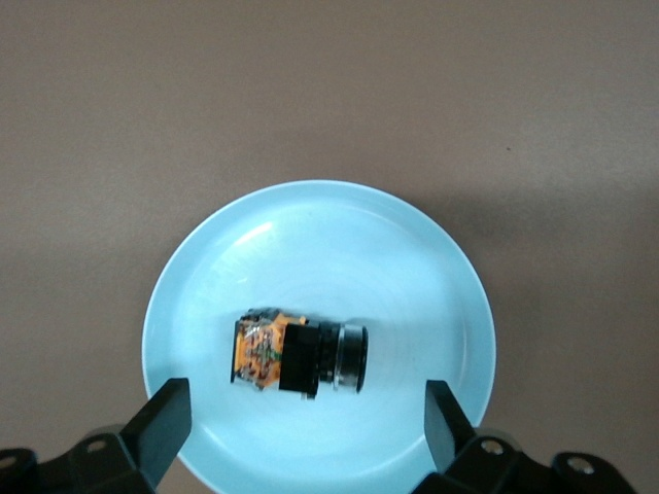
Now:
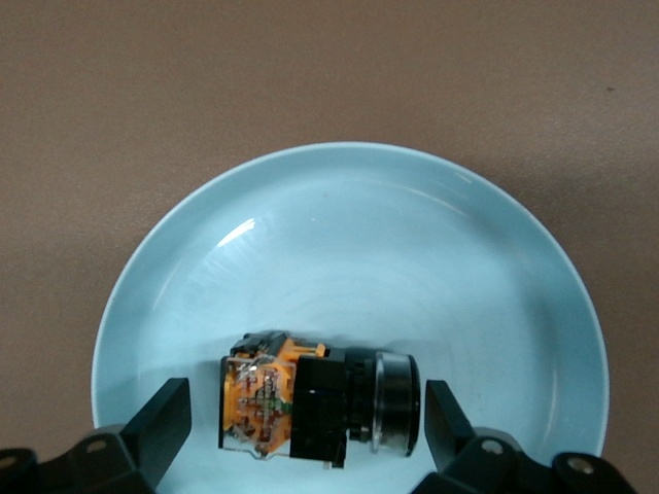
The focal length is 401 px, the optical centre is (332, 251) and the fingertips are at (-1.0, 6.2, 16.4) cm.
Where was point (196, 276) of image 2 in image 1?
[216, 267]
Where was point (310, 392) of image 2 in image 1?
[294, 347]
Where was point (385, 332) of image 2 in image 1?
[348, 311]
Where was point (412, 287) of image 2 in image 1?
[368, 280]
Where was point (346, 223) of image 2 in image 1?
[324, 234]
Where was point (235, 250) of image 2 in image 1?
[245, 249]
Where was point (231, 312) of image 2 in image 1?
[240, 293]
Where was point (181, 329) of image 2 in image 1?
[204, 304]
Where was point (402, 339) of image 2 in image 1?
[360, 316]
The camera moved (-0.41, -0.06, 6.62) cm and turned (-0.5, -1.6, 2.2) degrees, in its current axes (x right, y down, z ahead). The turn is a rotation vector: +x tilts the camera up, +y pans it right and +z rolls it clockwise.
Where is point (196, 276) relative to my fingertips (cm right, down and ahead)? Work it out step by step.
In image 1: (216, 267)
Lens distortion: small
With the camera's turn undone = (216, 267) rotated by (0.5, 1.6, -2.2) degrees = (229, 268)
Parallax in x = 229 - 196 = 33 px
Pixels from centre = 229 - 332 = -103 px
Depth = (focal length * move right - pixels from centre * move ahead) / parallax = (401 * (-0.41) - (-103) * 6.62) / 33 = (-164.41 - (-681.86)) / 33 = 517.45 / 33 = 15.7 cm
Right of the camera = (x - centre x) * depth / focal length = (196 - 332) * 15.7 / 401 = -5.3 cm
Down from the camera = (y - centre y) * depth / focal length = (276 - 251) * 15.7 / 401 = 1.0 cm
From the fingertips = (right, down, depth) - fingertips = (-5.3, 1.0, 15.7) - (-1.0, 6.2, 16.4) = (-4.3, -5.2, -0.7) cm
Between the fingers? no
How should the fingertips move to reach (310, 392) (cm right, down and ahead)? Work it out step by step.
In image 1: (294, 347)
Lens distortion: small
With the camera's turn undone = (294, 347) rotated by (0.5, 1.6, -2.2) degrees = (309, 344)
Parallax in y = 344 - 392 = -48 px
Pixels from centre = 344 - 251 = 93 px
Depth = (focal length * move down - pixels from centre * move ahead) / parallax = (401 * (-0.06) - 93 * 6.62) / (-48) = (-24.06 - 615.66) / (-48) = -639.72 / (-48) = 13.3 cm
Right of the camera = (x - centre x) * depth / focal length = (310 - 332) * 13.3 / 401 = -0.7 cm
Down from the camera = (y - centre y) * depth / focal length = (392 - 251) * 13.3 / 401 = 4.7 cm
From the fingertips = (right, down, depth) - fingertips = (-0.7, 4.7, 13.3) - (-1.0, 6.2, 16.4) = (0.3, -1.5, -3.1) cm
Between the fingers? maybe
